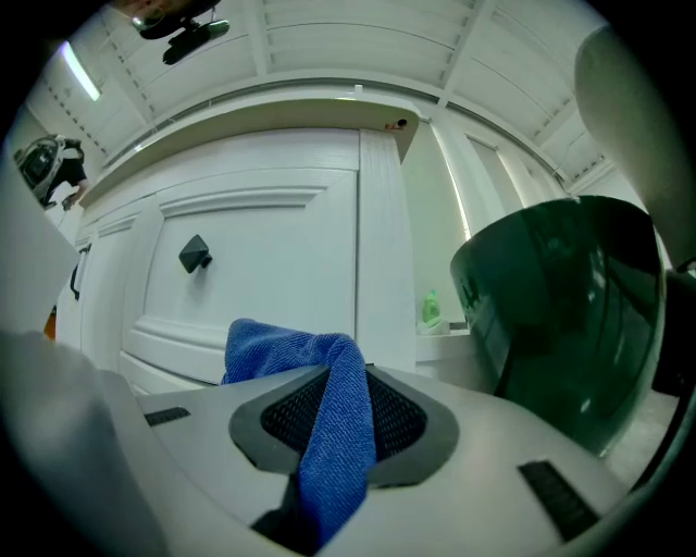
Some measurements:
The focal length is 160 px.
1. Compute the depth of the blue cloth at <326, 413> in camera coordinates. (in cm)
8.7 cm
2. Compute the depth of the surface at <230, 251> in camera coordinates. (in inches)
5.2 in
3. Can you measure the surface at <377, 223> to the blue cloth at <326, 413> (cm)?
15.5 cm
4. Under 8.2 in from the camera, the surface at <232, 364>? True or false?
true
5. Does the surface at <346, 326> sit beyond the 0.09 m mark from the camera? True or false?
true
